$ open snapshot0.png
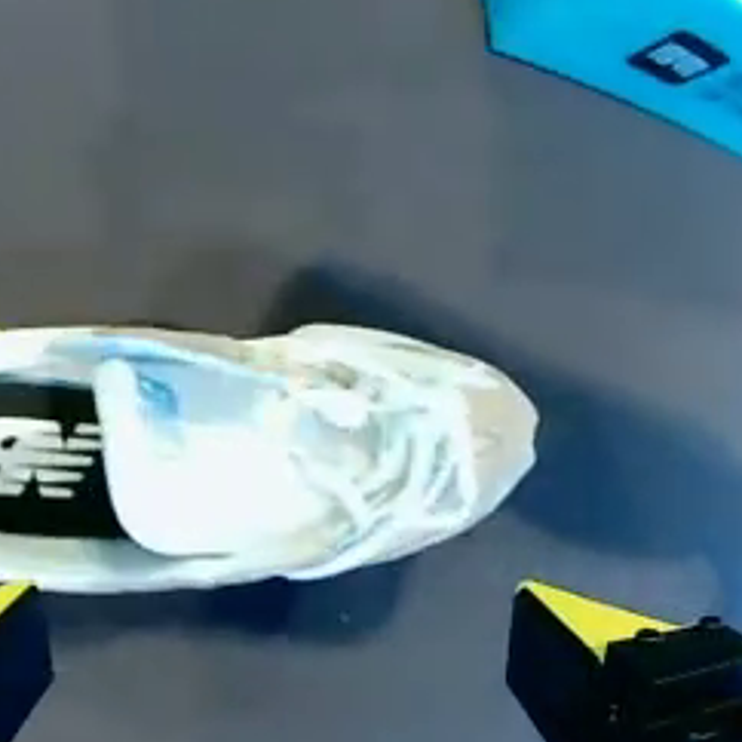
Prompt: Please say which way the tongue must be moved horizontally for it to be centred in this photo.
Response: right

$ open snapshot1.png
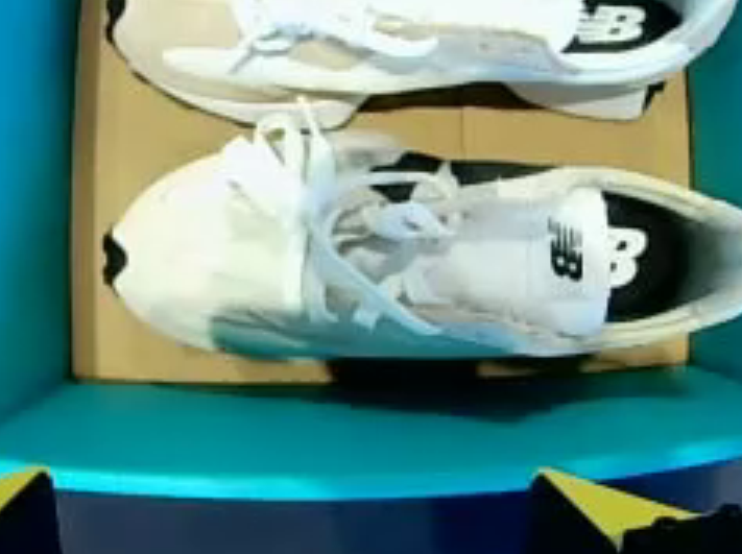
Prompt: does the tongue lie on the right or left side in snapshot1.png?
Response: right

